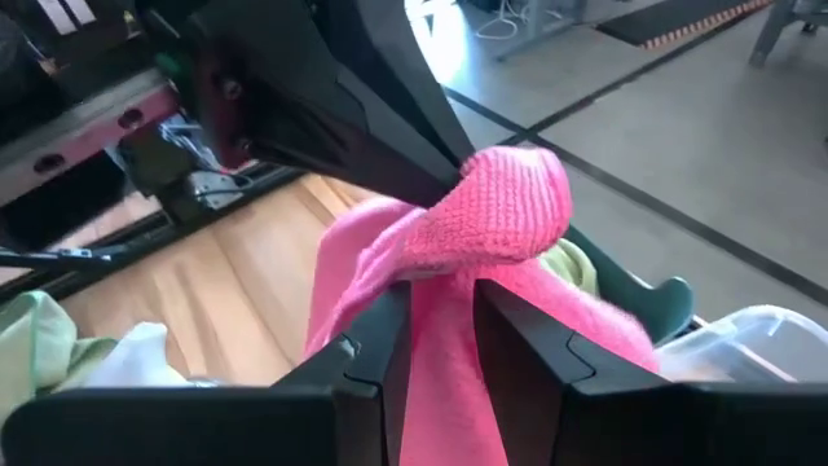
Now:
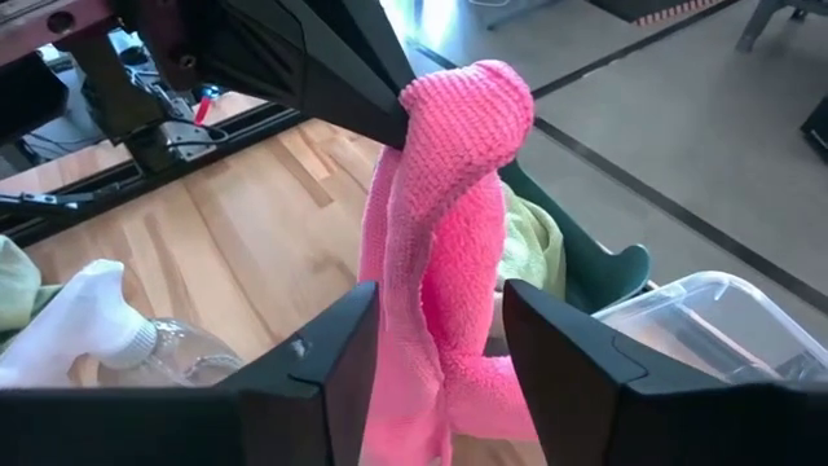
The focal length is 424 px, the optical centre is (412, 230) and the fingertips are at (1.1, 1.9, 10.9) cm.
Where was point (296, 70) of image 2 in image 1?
[354, 148]
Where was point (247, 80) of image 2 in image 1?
[299, 157]
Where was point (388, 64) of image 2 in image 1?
[447, 137]
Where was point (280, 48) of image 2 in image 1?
[341, 130]
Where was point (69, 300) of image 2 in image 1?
[116, 367]
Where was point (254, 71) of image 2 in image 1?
[307, 149]
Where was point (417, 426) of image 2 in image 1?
out of view
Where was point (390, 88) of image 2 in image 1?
[450, 161]
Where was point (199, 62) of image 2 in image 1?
[254, 143]
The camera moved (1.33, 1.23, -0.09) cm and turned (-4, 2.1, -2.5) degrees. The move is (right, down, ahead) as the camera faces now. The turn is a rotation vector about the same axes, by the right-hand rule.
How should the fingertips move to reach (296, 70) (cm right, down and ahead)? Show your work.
Match in image 1: (354, 148)
Lens distortion: small
With the camera's turn undone = (354, 148) rotated by (4, -2.1, 2.5) degrees = (341, 113)
Parallax in x = 341 − 296 = 45 px
Pixels from centre = 341 − 412 = -71 px
Depth = (focal length × move right − pixels from centre × move ahead) ÷ parallax = (424 × 1.33 − (-71) × (-0.09)) ÷ 45 = (563.92 − 6.39) ÷ 45 = 557.53 ÷ 45 = 12.4 cm
Right of the camera = (x − centre x) × depth ÷ focal length = (296 − 412) × 12.4 ÷ 424 = -3.4 cm
Down from the camera = (y − centre y) × depth ÷ focal length = (70 − 230) × 12.4 ÷ 424 = -4.7 cm
Offset = (right, down, depth) − fingertips = (-3.4, -4.7, 12.4) − (1.1, 1.9, 10.9) = (-4.5, -6.6, 1.5) cm
Between the fingers? no
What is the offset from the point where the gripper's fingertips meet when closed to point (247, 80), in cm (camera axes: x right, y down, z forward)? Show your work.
Match in image 1: (299, 157)
Lens distortion: small
With the camera's turn undone = (299, 157) rotated by (4, -2.1, 2.5) degrees = (284, 120)
Parallax in y = 120 − 80 = 40 px
Pixels from centre = 120 − 230 = -110 px
Depth = (focal length × move down − pixels from centre × move ahead) ÷ parallax = (424 × 1.23 − (-110) × (-0.09)) ÷ 40 = (521.52 − 9.9) ÷ 40 = 511.62 ÷ 40 = 12.8 cm
Right of the camera = (x − centre x) × depth ÷ focal length = (247 − 412) × 12.8 ÷ 424 = -5.0 cm
Down from the camera = (y − centre y) × depth ÷ focal length = (80 − 230) × 12.8 ÷ 424 = -4.5 cm
Offset = (right, down, depth) − fingertips = (-5.0, -4.5, 12.8) − (1.1, 1.9, 10.9) = (-6.1, -6.4, 1.9) cm
Between the fingers? no
